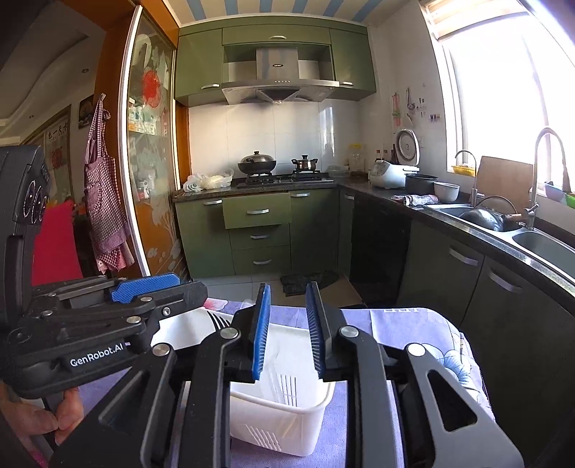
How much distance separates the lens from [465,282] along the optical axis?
0.519 m

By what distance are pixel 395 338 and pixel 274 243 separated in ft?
4.787

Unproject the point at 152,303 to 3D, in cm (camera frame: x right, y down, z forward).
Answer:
(-7.2, 3.5, 10.0)

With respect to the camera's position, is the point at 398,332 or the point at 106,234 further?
the point at 106,234

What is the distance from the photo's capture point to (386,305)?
108.7 cm

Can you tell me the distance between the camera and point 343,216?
1627mm

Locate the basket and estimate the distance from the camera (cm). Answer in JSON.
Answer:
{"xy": [287, 414], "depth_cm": 8.9}

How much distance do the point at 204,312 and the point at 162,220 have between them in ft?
4.742

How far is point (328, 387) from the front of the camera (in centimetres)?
10.0

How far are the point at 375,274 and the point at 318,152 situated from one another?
1398 mm

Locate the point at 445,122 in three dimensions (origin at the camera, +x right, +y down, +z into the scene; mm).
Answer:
(1029, -738, 1007)

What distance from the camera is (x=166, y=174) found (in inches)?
57.72

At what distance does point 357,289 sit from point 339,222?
541 mm

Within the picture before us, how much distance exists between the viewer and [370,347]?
69mm

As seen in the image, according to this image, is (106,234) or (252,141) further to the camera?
(252,141)

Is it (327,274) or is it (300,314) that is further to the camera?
(327,274)

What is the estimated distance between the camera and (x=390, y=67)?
1327 millimetres

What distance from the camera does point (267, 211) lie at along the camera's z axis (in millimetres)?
1529
